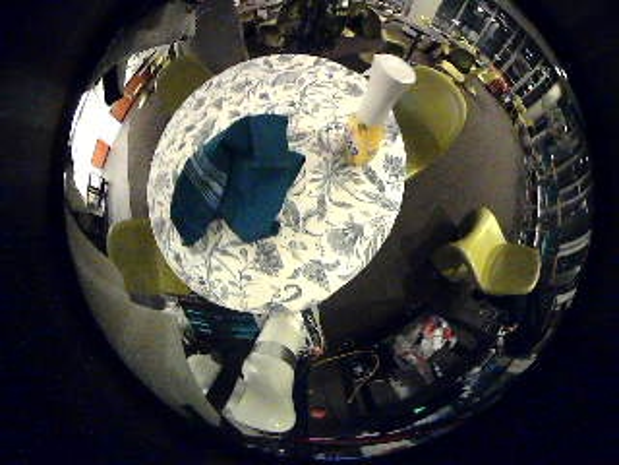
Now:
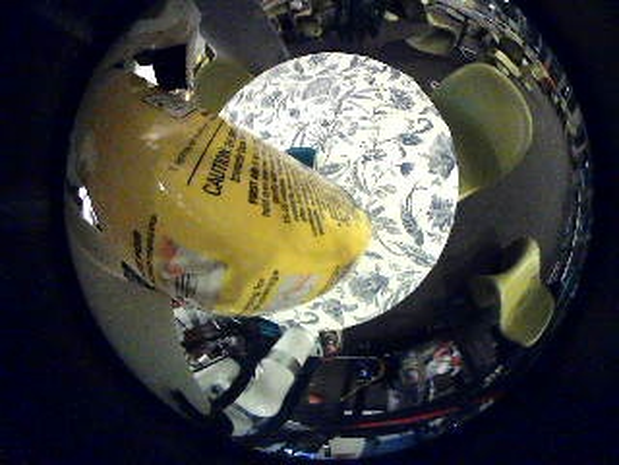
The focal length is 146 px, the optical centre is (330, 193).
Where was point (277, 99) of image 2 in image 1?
[247, 86]
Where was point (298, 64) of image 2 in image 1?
[267, 61]
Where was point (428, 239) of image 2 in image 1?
[388, 186]
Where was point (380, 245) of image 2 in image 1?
[348, 195]
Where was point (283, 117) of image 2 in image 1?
[252, 100]
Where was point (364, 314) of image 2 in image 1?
[348, 271]
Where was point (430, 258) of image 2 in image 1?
[394, 203]
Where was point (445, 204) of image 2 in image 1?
[396, 160]
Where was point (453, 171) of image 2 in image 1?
[398, 137]
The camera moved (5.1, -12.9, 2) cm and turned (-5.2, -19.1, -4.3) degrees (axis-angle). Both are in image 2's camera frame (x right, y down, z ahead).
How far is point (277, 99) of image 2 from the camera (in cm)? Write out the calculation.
Same point in image 1: (247, 86)
Lens distortion: too large to triangulate
Depth by eye ≈ 43.1 cm
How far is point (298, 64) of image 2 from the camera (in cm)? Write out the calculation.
Same point in image 1: (267, 61)
Lens distortion: too large to triangulate
Depth by eye ≈ 44.4 cm
